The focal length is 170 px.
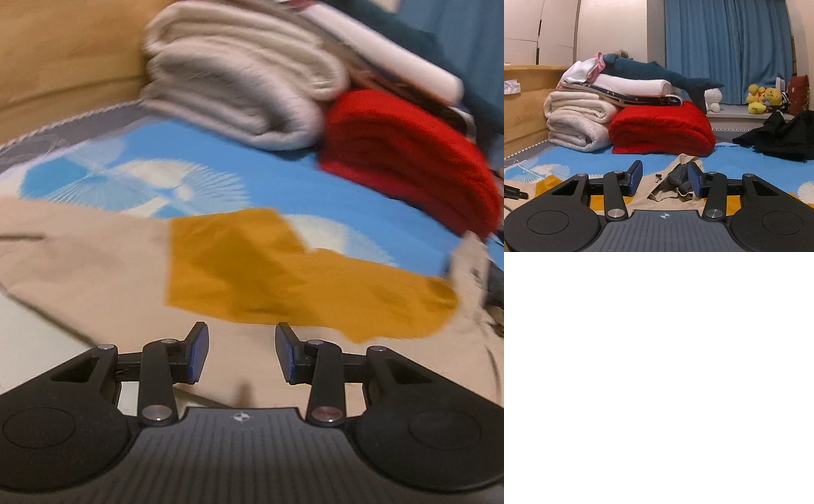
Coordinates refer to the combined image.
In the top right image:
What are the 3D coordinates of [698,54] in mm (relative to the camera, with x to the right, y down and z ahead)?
(468, -852, 1846)

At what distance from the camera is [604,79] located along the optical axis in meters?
1.041

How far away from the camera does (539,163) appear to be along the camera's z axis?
772 mm

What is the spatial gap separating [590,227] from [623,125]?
0.850 metres

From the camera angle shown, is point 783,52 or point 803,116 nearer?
point 803,116

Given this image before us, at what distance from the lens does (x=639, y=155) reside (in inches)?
35.70

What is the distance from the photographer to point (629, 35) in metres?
1.335

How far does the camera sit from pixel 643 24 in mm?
1278

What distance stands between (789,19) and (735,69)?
112.5 cm

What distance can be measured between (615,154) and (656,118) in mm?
333

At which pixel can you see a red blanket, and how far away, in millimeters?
(663, 129), 842 millimeters

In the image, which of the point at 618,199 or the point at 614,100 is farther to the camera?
the point at 614,100

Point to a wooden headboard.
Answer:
(516,114)

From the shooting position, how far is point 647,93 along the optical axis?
0.937 metres

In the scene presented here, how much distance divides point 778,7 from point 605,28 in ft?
7.049

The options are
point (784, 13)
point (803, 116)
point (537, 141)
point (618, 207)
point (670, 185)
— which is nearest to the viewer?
point (618, 207)

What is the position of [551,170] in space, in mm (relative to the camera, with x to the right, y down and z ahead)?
(-551, 227, 709)

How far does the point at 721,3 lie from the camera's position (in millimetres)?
1581

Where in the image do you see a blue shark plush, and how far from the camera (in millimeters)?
[658, 72], 1027 millimeters

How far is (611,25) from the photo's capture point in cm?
135.4
